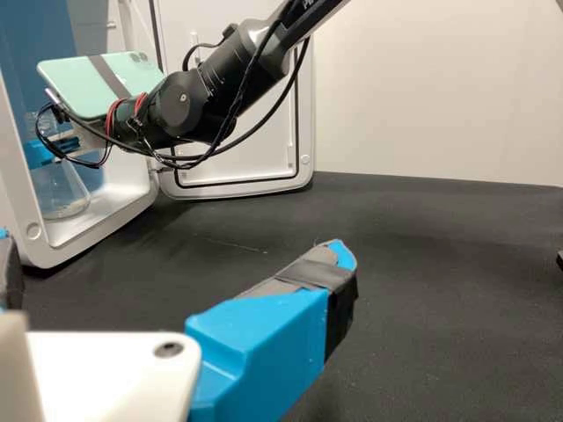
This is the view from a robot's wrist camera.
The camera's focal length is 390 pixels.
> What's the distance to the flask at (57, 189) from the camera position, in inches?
21.5
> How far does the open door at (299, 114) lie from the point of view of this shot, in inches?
25.4
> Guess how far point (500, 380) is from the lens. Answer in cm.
29.8
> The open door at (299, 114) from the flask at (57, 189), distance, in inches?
14.7
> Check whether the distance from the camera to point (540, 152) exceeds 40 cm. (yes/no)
yes
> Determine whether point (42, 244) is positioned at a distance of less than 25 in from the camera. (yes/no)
yes
